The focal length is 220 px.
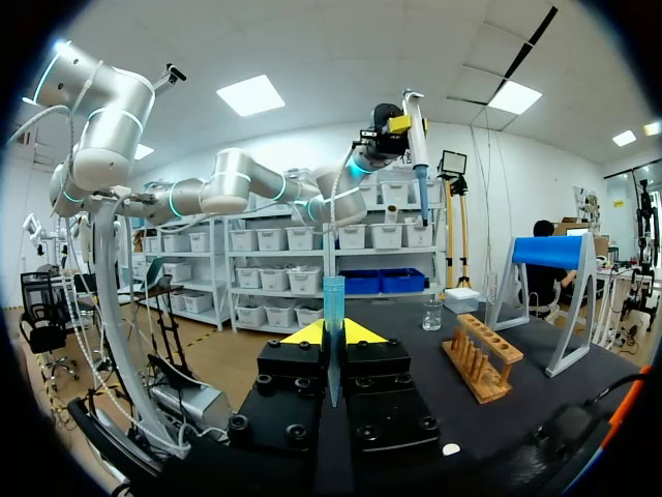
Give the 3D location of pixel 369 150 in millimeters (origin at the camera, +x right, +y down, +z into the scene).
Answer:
(77, -204, 455)

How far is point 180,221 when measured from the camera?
7.979 ft

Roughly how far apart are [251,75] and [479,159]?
294.2 centimetres

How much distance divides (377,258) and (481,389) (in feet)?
7.663

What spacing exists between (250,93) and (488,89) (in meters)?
2.602

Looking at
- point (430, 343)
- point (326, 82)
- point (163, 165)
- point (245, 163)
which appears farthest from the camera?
point (163, 165)

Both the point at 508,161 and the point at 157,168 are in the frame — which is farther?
the point at 157,168

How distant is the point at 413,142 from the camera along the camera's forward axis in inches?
11.69

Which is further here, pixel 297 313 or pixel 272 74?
pixel 297 313

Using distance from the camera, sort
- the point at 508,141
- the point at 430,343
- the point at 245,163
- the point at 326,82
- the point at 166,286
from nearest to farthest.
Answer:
the point at 430,343, the point at 245,163, the point at 166,286, the point at 326,82, the point at 508,141

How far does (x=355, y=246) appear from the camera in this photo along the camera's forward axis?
83.29 inches

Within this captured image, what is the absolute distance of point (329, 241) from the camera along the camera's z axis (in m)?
2.100

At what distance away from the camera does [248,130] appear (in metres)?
2.662

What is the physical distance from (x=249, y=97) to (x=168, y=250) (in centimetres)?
229.5

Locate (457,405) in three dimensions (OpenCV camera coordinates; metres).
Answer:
(0.200, 0.267, 0.238)

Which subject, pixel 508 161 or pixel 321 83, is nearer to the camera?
pixel 321 83

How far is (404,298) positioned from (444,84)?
2.423 metres

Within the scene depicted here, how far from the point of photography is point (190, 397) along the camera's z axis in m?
0.655

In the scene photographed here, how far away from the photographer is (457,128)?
241.4cm

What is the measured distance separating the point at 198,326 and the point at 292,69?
3.134m

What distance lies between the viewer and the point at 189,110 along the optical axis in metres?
1.841

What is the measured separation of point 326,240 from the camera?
6.908ft

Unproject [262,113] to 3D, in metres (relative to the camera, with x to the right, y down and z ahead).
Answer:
(-0.908, -1.593, 2.268)
